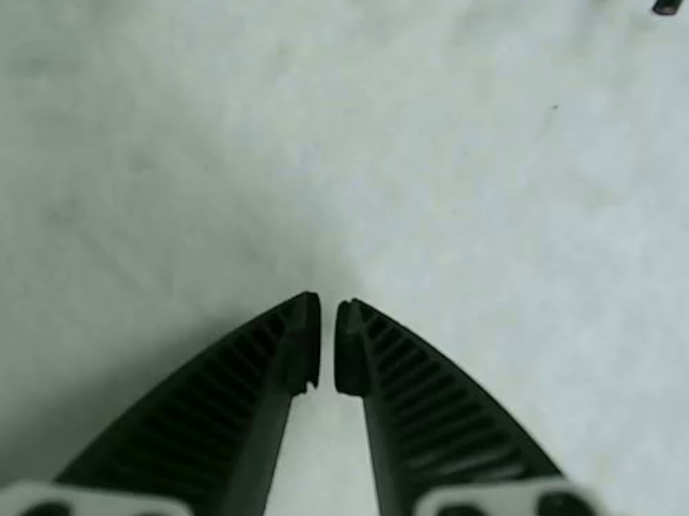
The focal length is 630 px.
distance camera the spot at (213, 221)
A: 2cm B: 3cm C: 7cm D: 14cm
D: 14cm
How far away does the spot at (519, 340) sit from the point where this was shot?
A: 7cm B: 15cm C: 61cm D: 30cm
B: 15cm
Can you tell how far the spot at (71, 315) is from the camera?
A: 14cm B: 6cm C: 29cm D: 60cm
A: 14cm
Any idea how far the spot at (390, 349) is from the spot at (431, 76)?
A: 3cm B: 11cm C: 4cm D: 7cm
D: 7cm
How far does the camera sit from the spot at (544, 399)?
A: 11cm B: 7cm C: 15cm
C: 15cm
